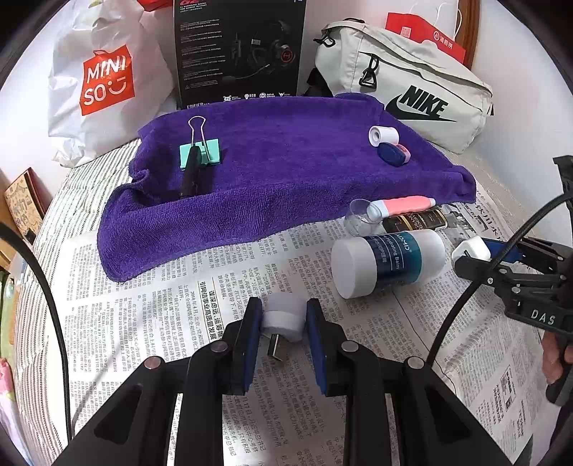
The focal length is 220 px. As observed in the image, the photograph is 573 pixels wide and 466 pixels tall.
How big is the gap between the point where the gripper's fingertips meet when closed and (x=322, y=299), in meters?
0.025

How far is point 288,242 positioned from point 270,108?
0.711ft

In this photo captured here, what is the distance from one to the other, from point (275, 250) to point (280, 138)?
157mm

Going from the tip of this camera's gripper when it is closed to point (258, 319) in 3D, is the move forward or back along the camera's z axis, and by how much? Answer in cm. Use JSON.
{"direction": "back", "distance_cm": 2.8}

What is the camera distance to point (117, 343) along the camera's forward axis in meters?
0.102

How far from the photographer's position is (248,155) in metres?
0.213

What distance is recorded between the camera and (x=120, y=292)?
0.124m

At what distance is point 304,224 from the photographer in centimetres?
16.8

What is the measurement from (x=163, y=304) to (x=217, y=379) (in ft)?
0.273

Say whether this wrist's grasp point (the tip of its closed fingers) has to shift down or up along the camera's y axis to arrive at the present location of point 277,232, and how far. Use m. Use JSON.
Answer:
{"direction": "up", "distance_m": 0.047}

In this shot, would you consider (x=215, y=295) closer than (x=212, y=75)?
Yes

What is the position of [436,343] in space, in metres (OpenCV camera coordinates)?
(0.102, 0.063, 0.111)

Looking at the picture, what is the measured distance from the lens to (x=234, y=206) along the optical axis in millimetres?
133

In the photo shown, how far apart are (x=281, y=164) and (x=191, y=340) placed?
0.174 meters

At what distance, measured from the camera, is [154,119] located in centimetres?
21.4

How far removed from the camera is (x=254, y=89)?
0.308m

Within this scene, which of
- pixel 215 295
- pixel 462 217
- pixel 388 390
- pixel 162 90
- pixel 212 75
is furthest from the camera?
pixel 212 75

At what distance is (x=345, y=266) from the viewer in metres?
0.120

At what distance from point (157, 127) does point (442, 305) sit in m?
0.339

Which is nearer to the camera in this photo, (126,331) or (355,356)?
(355,356)

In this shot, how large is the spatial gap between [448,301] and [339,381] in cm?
12.7

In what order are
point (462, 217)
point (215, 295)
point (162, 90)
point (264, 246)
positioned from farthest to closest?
point (162, 90), point (462, 217), point (264, 246), point (215, 295)

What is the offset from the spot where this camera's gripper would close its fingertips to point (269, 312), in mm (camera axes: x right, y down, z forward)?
(-7, -3, -23)

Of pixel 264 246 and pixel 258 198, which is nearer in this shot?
pixel 258 198

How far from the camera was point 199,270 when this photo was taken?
0.140 meters

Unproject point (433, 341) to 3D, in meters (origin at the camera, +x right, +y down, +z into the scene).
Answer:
(0.100, 0.062, 0.113)

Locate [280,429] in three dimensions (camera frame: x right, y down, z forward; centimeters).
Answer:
(-0.1, 9.1, 8.4)
